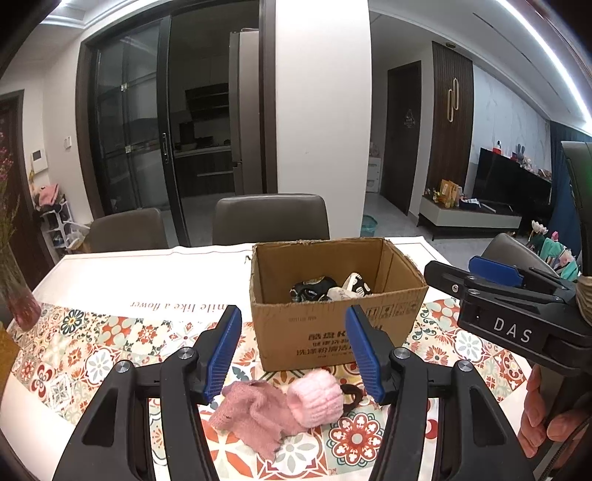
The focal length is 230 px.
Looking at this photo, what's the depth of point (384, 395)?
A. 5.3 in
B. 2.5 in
B
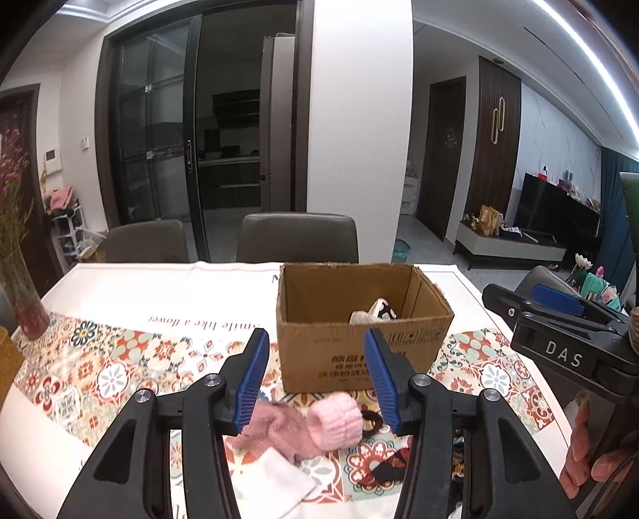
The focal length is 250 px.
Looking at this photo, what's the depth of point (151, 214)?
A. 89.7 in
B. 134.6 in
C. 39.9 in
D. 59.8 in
D
